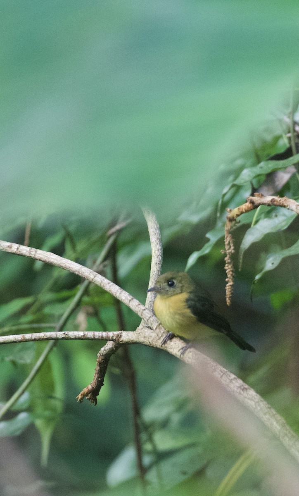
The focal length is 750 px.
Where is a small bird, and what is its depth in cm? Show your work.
Location: (190, 311)
Edge pixels: (155, 285), (254, 351)
Size in pixels = sqrt((254 - 155)^2 + (351 - 285)^2) = 119 px
Physical size ≈ 9.8 cm
Distance from the camera = focal length * physical size / size in pixels = 750 * 9.8 / 119 = 61.8 cm
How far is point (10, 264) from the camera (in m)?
0.82
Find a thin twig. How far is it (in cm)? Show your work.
Location: (128, 373)
Edge pixels: (114, 242), (144, 490)
Size in pixels = sqrt((144 - 114)^2 + (490 - 242)^2) = 250 px
Physical size ≈ 26.3 cm
Distance from the camera = focal length * physical size / size in pixels = 750 * 26.3 / 250 = 78.9 cm
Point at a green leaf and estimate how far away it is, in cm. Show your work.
Location: (48, 399)
Edge pixels: (43, 465), (53, 349)
Size in pixels = sqrt((53 - 43)^2 + (465 - 349)^2) = 116 px
Physical size ≈ 12.0 cm
Distance from the camera = focal length * physical size / size in pixels = 750 * 12.0 / 116 = 77.6 cm
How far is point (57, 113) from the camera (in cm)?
27.2
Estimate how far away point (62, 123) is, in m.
0.27
